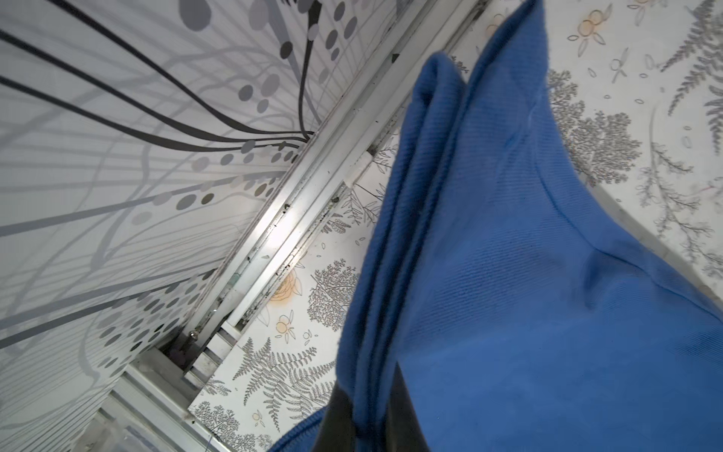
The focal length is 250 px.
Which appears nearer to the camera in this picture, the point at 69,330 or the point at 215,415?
the point at 69,330

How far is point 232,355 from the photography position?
0.254 m

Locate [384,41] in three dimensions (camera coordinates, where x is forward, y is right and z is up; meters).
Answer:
(0.222, 0.017, 0.152)

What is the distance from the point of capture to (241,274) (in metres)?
0.273

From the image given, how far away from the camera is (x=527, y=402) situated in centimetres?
17.9

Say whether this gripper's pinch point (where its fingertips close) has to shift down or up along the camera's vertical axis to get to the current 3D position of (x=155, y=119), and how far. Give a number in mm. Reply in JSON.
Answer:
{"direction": "up", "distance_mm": 92}

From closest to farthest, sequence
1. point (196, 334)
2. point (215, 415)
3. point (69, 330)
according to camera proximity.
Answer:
1. point (69, 330)
2. point (215, 415)
3. point (196, 334)

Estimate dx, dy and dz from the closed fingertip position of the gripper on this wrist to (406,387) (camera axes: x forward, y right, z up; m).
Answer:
(-0.017, 0.013, 0.004)

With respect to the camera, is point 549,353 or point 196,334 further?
point 196,334

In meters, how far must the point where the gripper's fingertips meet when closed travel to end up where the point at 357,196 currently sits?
0.139

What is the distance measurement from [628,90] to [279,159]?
0.870 feet

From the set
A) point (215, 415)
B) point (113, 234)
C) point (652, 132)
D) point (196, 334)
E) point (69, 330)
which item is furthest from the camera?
point (196, 334)

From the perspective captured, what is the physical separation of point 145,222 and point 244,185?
72 mm

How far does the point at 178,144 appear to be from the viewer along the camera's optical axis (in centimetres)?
12.3

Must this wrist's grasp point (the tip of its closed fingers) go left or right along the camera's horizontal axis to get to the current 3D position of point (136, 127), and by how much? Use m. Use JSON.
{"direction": "left", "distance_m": 0.091}

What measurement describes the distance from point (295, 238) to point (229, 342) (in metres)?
0.127

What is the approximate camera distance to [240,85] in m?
0.129

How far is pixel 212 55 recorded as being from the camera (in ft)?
0.345

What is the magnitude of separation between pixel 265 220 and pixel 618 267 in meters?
0.297

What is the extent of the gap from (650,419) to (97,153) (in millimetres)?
354

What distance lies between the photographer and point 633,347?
0.586 feet

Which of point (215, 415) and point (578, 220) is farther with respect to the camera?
point (215, 415)

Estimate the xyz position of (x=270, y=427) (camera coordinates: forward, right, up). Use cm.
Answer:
(26.3, -9.9, -19.5)

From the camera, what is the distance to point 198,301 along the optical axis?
0.960 ft

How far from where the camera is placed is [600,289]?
6.92 inches

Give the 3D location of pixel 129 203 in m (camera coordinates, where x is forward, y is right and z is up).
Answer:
(0.123, -0.115, 0.011)

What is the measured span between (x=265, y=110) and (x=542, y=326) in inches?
8.73
